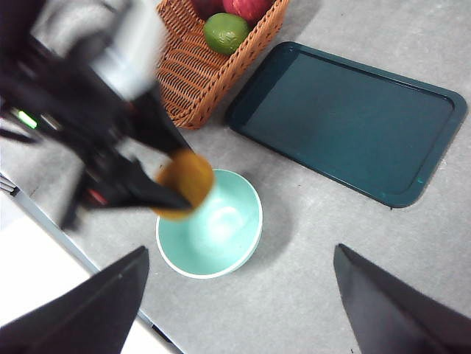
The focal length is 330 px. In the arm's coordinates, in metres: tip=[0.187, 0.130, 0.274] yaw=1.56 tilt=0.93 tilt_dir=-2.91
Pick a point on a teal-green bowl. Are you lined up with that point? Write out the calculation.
Teal-green bowl: at (207, 245)
Going straight down, the gripper lands at: (314, 326)
Offset right in the picture ≈ -0.119 m
Offset up in the picture ≈ 0.091 m
Picture right, in the arm's axes = (cos(yaw), sin(yaw)) = (cos(1.56), sin(1.56)) = (0.011, 1.000)
Picture up, in the arm's axes = (-sin(yaw), cos(yaw)) = (-1.000, 0.011)
Move = offset right × picture right + offset up × picture up = -0.119 × (0.011, 1.000) + 0.091 × (-1.000, 0.011) = (-0.092, -0.118) m
New position = tip + move = (0.187, 0.130) + (-0.092, -0.118) = (0.095, 0.012) m
Length of the move = √((-0.092)² + (-0.118)²) = 0.150 m
Lined up (within 0.02 m)? 0.150 ≥ 0.02, so no
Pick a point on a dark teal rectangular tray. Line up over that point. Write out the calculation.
Dark teal rectangular tray: at (375, 129)
Going straight down, the gripper lands at: (314, 326)
Offset right in the picture ≈ 0.094 m
Offset up in the picture ≈ 0.215 m
Picture right, in the arm's axes = (cos(yaw), sin(yaw)) = (cos(1.56), sin(1.56)) = (0.011, 1.000)
Picture up, in the arm's axes = (-sin(yaw), cos(yaw)) = (-1.000, 0.011)
Move = offset right × picture right + offset up × picture up = 0.094 × (0.011, 1.000) + 0.215 × (-1.000, 0.011) = (-0.214, 0.096) m
New position = tip + move = (0.187, 0.130) + (-0.214, 0.096) = (-0.027, 0.226) m
Length of the move = √((-0.214)² + 0.096²) = 0.235 m
Lined up already (within 0.02 m)? 0.235 ≥ 0.02, so no
